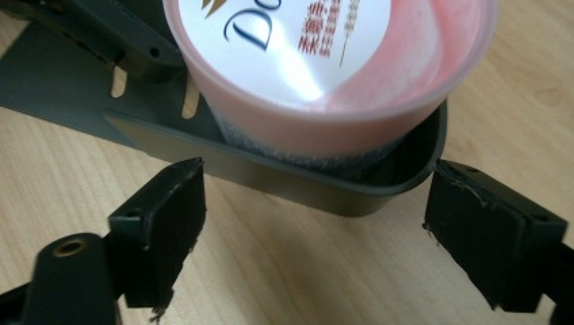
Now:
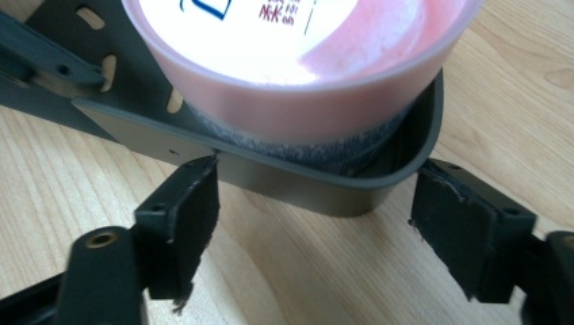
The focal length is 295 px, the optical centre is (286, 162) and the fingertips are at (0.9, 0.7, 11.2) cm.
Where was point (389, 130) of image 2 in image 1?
[399, 142]
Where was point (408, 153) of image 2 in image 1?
[414, 162]
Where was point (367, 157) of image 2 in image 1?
[376, 165]
